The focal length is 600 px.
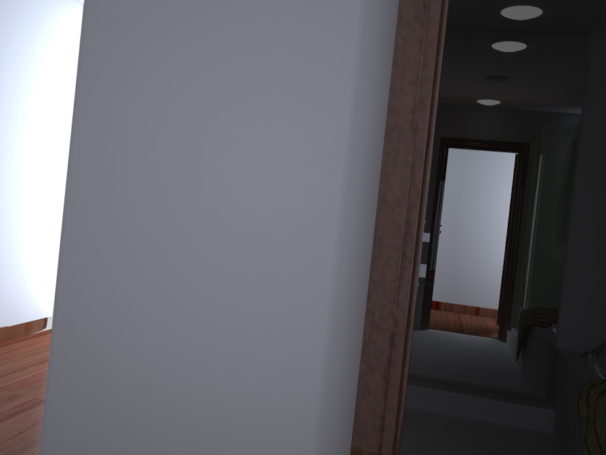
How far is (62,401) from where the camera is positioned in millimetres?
1396

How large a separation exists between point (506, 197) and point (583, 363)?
104 cm

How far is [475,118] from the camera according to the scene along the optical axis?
371 cm

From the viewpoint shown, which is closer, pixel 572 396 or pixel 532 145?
pixel 572 396

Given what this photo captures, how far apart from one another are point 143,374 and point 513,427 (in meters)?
2.76

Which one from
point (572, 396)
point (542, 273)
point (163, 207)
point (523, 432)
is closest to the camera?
point (163, 207)

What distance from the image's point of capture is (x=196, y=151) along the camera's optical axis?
1.32 m

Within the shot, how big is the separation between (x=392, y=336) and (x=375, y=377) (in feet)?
0.28

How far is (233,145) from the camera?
1.30m

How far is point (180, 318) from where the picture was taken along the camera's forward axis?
4.35 ft

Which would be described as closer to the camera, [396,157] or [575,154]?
[396,157]

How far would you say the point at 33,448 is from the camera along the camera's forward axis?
2496 millimetres

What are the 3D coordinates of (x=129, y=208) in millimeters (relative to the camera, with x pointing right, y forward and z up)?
(-393, 1352, 42)

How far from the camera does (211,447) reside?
1.31 m

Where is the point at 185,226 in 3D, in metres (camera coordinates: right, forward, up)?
(-0.26, 1.32, 0.00)

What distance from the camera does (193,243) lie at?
4.32 feet

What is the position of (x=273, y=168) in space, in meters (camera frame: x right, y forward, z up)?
(-0.06, 1.27, 0.12)

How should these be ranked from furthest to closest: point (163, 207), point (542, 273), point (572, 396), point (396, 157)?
point (542, 273) → point (572, 396) → point (163, 207) → point (396, 157)

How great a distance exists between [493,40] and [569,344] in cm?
189

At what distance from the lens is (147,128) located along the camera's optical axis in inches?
52.8

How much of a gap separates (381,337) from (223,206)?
44 centimetres

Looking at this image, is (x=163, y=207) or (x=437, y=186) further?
(x=437, y=186)

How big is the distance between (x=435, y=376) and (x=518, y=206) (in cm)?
116
